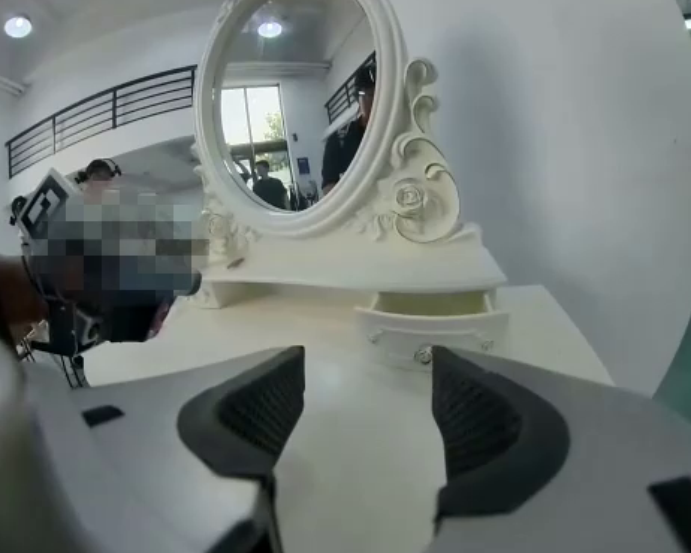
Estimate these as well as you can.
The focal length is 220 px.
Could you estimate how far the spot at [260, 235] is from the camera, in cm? ~52.1 centimeters.
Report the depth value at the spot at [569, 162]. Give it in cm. ~26.6 centimeters.
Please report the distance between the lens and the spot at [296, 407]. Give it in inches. ~3.8 inches.
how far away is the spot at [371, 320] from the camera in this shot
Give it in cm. ~26.2 centimeters.
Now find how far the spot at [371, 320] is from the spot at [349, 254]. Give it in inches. ~7.9 inches.
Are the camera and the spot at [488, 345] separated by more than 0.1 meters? Yep.
